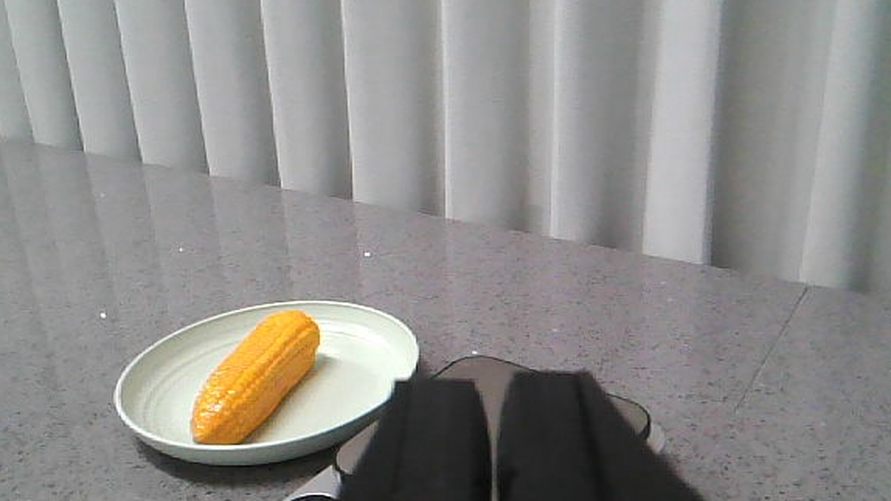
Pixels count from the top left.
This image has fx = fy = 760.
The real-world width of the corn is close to four centimetres.
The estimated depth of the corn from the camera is forty-eight centimetres.
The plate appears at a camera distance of fifty-seven centimetres.
